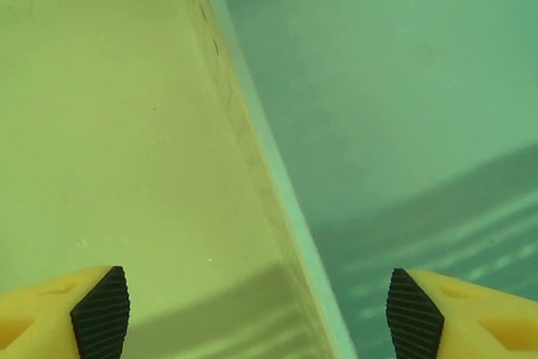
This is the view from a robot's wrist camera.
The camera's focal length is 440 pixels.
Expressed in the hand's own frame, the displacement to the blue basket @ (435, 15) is 9.8cm to the right, 1.8cm up and 17.8cm forward.
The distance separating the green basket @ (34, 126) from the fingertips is 18.5cm.
